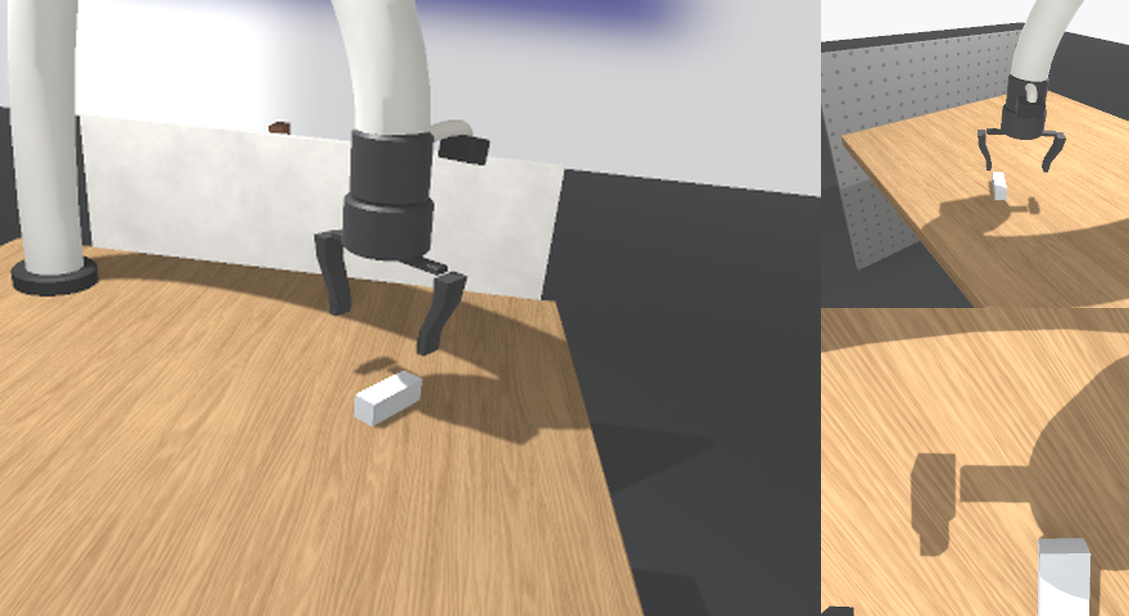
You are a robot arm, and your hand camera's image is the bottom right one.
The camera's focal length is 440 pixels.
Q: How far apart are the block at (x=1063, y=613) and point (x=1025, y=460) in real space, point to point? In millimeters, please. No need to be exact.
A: I'd say 71 millimetres.
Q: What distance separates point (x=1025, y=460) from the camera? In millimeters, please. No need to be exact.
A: 206 millimetres or so.
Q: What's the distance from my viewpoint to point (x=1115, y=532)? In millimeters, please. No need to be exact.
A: I'd say 206 millimetres.
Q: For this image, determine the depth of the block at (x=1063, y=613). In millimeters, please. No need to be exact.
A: Maybe 191 millimetres.
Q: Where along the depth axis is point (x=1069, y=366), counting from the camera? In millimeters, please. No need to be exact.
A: Around 199 millimetres.
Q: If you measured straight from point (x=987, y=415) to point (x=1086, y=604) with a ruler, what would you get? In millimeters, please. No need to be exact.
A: It's about 96 millimetres.
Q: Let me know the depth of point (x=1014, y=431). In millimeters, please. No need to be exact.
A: Looks like 205 millimetres.
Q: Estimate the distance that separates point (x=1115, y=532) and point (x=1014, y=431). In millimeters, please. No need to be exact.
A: Roughly 69 millimetres.
